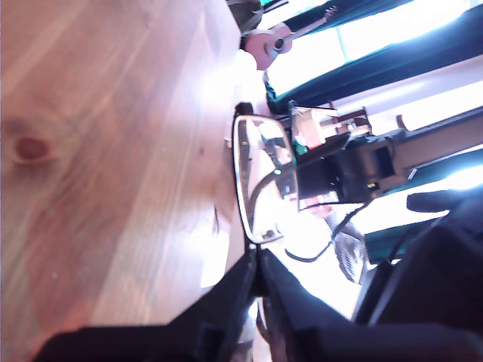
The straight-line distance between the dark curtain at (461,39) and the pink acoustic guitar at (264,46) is 178cm.
